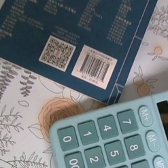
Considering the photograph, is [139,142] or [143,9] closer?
[139,142]

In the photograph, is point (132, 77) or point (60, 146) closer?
point (60, 146)

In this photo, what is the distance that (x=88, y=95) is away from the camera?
23.4cm

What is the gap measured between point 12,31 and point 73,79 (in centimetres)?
6.7

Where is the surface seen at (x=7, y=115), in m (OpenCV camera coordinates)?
(-0.065, 0.026, 0.235)

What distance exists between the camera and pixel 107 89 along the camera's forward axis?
23.7 centimetres

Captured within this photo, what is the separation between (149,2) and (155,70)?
2.66 inches

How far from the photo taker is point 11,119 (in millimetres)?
235

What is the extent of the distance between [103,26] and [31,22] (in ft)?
0.211

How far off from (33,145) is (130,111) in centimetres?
8.8

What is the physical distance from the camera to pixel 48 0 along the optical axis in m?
0.239

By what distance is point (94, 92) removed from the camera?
23.5cm

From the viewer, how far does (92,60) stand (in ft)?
0.779

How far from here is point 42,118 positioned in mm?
237

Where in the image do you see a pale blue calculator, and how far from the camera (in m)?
[151, 162], 0.217 m

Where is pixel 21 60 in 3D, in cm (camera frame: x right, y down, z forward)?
(-5.3, -2.0, 23.1)

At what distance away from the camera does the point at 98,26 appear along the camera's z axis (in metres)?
0.241
